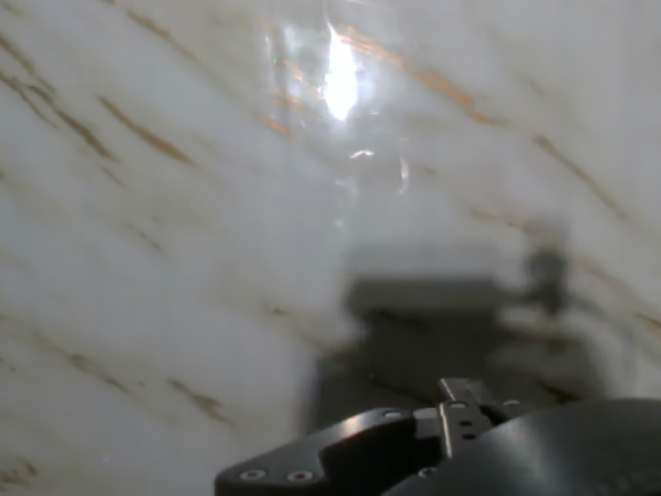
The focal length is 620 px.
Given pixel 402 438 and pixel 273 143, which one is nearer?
pixel 402 438

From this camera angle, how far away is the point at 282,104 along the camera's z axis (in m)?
0.412

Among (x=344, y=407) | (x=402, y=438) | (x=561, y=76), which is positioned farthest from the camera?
(x=344, y=407)

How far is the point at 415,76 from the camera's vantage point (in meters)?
0.407

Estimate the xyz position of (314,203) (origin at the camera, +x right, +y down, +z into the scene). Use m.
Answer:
(-0.011, -0.030, 0.420)

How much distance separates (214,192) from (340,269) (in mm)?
100

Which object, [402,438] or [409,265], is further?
[409,265]

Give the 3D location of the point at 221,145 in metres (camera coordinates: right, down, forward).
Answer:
(-0.072, -0.068, 0.416)

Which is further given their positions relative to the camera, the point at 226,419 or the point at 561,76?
the point at 226,419

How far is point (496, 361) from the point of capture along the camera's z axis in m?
0.428

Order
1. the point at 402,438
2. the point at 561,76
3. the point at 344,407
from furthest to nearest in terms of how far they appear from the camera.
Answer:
the point at 344,407
the point at 561,76
the point at 402,438

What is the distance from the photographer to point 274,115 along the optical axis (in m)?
0.413

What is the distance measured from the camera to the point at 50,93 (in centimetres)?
41.6

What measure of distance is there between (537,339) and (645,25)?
0.715 feet

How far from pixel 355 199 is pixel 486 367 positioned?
148 mm

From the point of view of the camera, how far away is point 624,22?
1.306ft

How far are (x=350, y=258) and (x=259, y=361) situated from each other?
0.096m

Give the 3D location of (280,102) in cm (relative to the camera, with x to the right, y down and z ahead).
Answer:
(-3.3, -9.6, 41.2)

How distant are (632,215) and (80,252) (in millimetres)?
373

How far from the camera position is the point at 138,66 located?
16.21 inches

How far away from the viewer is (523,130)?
409 millimetres

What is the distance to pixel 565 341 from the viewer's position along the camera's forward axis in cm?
42.5

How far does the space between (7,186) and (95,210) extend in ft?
0.195
